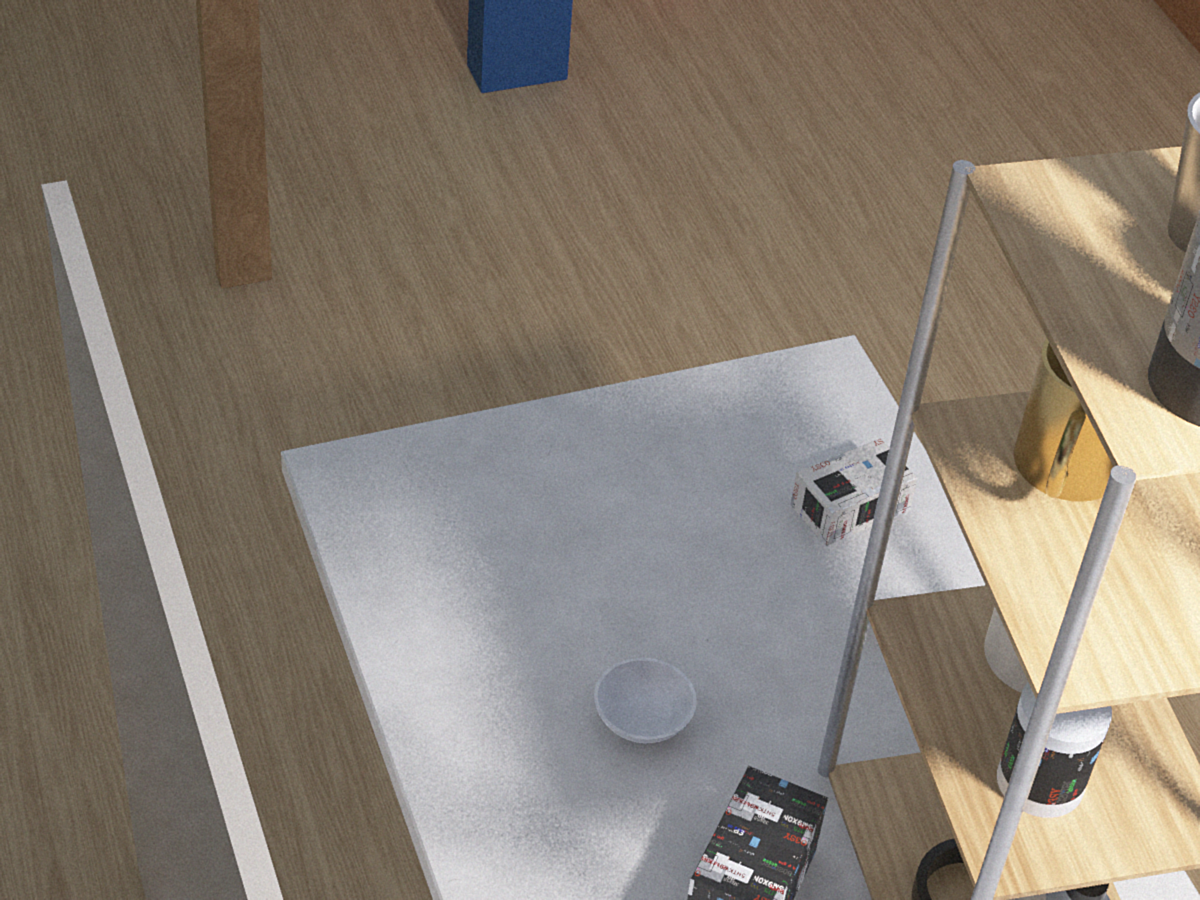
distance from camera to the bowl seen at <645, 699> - 6 ft
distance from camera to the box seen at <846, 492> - 7 ft
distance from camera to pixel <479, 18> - 11 ft
